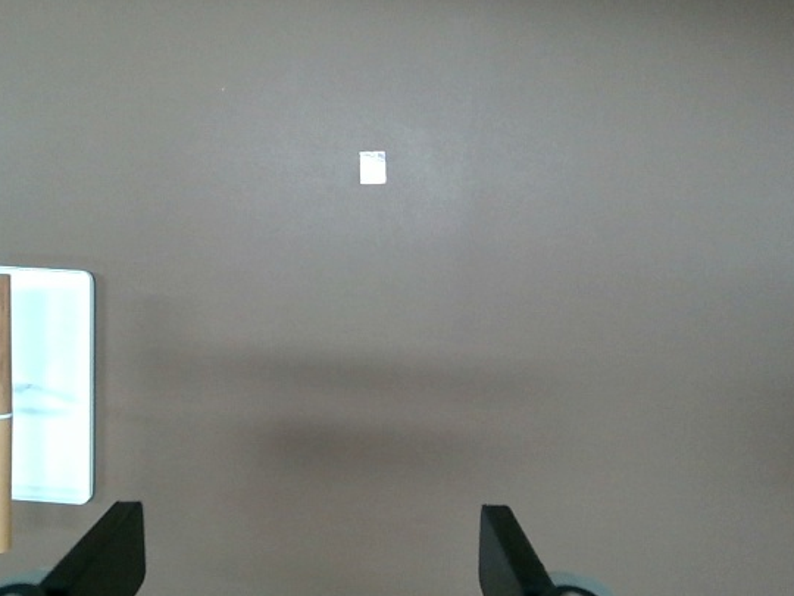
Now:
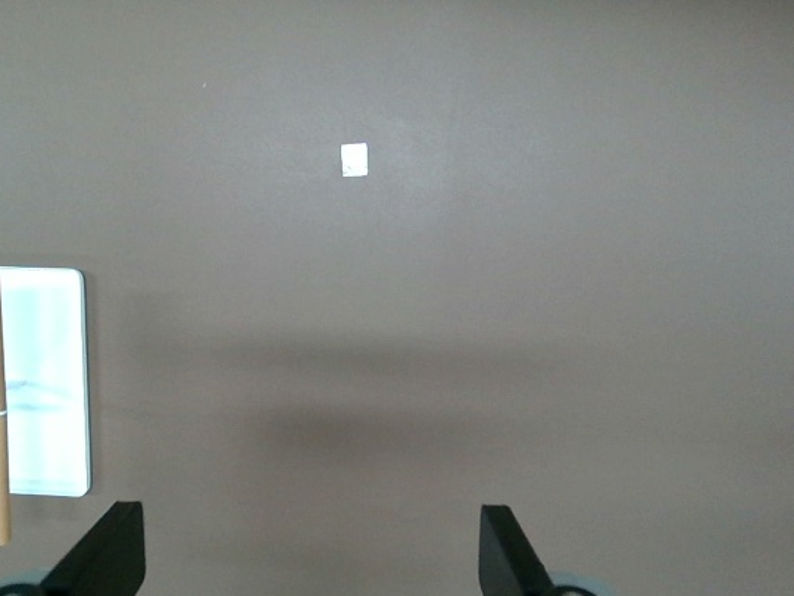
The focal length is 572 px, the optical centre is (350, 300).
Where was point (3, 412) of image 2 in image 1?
[8, 415]
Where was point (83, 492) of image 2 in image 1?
[85, 499]
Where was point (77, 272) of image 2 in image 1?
[87, 275]
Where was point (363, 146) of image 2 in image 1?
[382, 154]
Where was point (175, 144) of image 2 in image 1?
[191, 148]
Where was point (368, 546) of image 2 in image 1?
[376, 562]
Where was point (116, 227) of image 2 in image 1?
[129, 229]
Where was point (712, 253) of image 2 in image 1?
[733, 271]
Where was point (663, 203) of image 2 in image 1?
[685, 219]
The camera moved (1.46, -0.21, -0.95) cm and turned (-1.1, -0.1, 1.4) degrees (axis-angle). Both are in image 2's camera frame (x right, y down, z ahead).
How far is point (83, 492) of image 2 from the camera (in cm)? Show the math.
In image 1: (85, 499)
Lens distortion: small
Corrected for the turn = (85, 499) rotated by (1.1, 0.1, -1.4) degrees = (93, 493)
Parallax in x = 93 - 83 = 10 px
Pixels from centre = 93 - 350 = -257 px
Depth = (focal length * move right - pixels from centre * move ahead) / parallax = (572 * 1.46 - (-257) * (-0.95)) / 10 = (835.12 - 244.15) / 10 = 590.97 / 10 = 59.1 cm
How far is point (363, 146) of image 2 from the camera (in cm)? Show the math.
In image 1: (382, 154)
Lens distortion: small
Corrected for the turn = (382, 154) rotated by (1.1, 0.1, -1.4) degrees = (379, 141)
Parallax in x = 379 - 363 = 16 px
Pixels from centre = 379 - 350 = 29 px
Depth = (focal length * move right - pixels from centre * move ahead) / parallax = (572 * 1.46 - 29 * (-0.95)) / 16 = (835.12 - (-27.55)) / 16 = 862.67 / 16 = 53.9 cm
